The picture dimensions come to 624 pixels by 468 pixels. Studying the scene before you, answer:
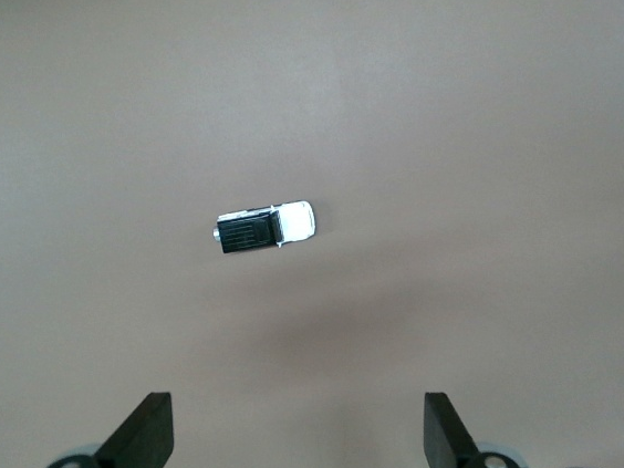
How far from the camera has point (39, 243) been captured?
1.996ft

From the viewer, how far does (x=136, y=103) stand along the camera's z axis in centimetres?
57.1

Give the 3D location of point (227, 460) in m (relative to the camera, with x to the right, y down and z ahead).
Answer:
(-0.131, 0.351, 0.660)

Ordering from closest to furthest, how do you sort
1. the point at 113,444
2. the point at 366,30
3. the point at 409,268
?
the point at 113,444
the point at 366,30
the point at 409,268

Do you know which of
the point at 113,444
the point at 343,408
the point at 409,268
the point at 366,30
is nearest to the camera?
the point at 113,444

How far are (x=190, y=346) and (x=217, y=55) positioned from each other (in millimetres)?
405

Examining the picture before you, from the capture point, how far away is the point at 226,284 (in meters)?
0.612

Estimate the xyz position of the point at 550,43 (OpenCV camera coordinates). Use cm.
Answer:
(30.8, -24.6, 54.2)

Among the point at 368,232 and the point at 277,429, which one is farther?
the point at 277,429

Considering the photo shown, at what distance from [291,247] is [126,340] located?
27.9 centimetres

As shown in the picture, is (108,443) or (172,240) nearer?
(108,443)

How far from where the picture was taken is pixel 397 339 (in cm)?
61.8

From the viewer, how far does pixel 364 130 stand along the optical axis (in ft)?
1.865

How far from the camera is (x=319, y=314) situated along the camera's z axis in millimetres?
615

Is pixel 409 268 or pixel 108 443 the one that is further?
pixel 409 268

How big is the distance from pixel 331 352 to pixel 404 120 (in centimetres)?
34.2

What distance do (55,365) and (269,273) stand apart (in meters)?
0.350

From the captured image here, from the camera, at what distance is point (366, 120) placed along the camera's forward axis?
56.6cm

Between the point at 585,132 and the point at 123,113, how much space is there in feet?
2.021

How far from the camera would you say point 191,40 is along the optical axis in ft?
1.822

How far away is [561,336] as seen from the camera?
0.609 m

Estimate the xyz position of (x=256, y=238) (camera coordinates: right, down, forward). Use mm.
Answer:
(-71, 6, 553)

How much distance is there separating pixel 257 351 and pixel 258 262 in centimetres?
13.3
